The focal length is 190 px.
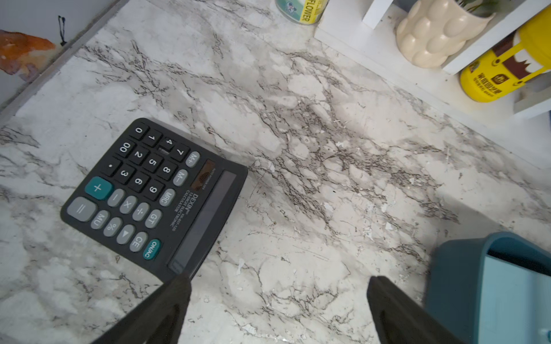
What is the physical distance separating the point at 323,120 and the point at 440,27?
0.653 ft

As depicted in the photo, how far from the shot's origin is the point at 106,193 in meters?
0.18

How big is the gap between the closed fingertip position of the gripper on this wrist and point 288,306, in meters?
0.14

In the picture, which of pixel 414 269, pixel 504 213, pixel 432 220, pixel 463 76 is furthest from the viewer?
pixel 463 76

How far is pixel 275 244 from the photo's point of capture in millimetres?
221

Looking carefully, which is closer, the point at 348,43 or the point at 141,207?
the point at 141,207

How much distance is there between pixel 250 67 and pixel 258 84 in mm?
27

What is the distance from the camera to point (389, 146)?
0.29 metres

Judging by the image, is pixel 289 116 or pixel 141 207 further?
pixel 289 116

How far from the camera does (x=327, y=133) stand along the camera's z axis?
0.890 ft

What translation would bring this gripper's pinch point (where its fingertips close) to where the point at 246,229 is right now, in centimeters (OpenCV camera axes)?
(-3.6, 0.7, 12.4)

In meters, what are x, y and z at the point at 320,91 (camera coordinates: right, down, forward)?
(0.064, -0.117, 0.287)

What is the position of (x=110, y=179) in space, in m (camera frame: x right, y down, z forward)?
(-0.166, 0.004, 0.191)

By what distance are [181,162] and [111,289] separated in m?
0.13

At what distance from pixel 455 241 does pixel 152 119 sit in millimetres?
399

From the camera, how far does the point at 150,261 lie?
0.570 ft

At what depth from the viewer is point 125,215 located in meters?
0.18

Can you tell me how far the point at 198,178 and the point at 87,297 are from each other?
0.14m

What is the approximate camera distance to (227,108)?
9.88 inches

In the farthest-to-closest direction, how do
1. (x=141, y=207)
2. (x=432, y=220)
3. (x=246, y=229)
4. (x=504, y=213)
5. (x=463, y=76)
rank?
(x=463, y=76) → (x=504, y=213) → (x=432, y=220) → (x=246, y=229) → (x=141, y=207)

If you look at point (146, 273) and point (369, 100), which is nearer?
point (146, 273)

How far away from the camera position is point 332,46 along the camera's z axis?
31.1 centimetres

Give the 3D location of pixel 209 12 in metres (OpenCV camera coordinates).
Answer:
(-0.100, -0.225, 0.284)

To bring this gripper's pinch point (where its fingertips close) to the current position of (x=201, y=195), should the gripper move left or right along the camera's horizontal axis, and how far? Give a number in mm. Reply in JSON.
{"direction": "left", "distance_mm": 77}

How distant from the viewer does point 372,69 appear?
0.32m

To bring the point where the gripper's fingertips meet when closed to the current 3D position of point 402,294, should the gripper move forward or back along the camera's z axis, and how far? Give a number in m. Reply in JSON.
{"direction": "back", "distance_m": 0.019}

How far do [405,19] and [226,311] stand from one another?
452mm
